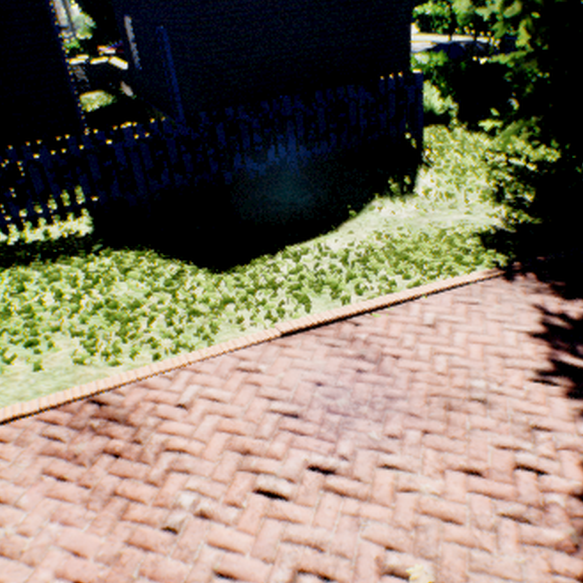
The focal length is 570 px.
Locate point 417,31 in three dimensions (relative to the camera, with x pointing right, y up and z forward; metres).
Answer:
(10.07, 20.75, 44.26)

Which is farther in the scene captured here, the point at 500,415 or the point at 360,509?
the point at 500,415

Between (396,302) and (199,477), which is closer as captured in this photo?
(199,477)

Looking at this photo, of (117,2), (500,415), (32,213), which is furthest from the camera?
(117,2)

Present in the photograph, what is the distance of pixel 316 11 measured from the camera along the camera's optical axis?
11986 mm

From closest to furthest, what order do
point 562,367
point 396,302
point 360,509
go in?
point 360,509 < point 562,367 < point 396,302

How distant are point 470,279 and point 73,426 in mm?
4726

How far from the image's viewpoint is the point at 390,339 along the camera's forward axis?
5862 mm

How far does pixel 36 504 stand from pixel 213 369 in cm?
188

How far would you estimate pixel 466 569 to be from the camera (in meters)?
3.46

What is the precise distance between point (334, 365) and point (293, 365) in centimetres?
39

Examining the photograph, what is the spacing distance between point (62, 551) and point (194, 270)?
4.37 metres

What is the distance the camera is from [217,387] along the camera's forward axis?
17.3ft

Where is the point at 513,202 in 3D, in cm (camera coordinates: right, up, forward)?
(381, 152, 955)

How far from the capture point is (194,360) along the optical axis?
564 cm

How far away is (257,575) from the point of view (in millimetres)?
3528

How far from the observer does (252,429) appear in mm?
4710

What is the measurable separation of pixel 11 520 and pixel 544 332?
200 inches

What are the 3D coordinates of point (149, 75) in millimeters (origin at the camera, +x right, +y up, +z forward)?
(-4126, 6343, 16595)

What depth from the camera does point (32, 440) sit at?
4827 millimetres

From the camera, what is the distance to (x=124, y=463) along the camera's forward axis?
449 cm

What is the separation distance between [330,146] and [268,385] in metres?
6.12
